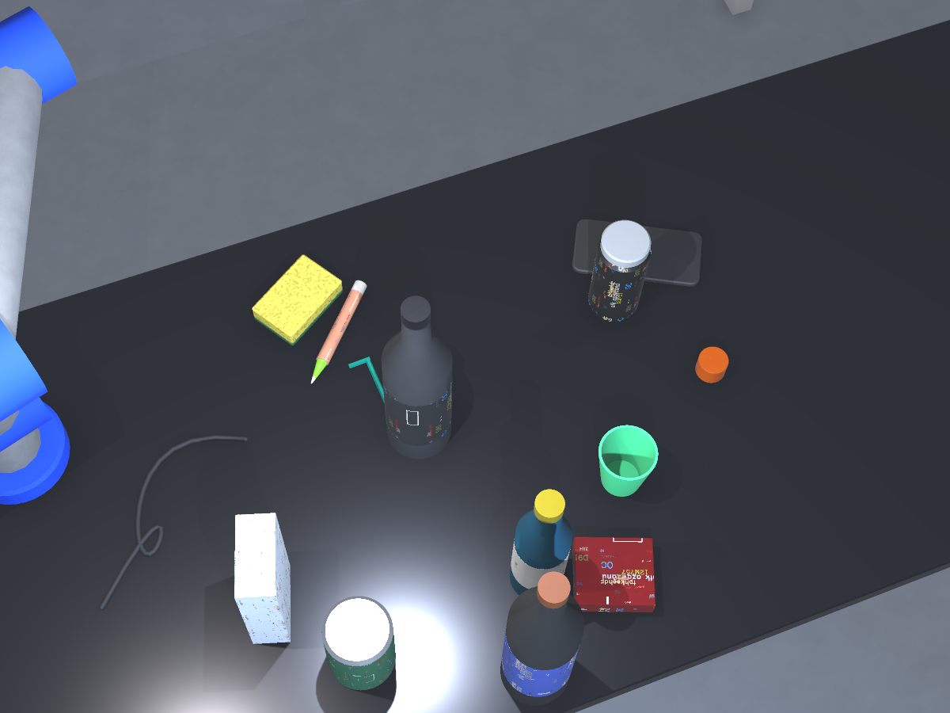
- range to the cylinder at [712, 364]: 1.8 m
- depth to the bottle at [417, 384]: 1.6 m
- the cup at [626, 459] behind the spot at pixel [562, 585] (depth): 0.4 m
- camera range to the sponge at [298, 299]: 1.8 m
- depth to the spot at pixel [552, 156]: 1.9 m
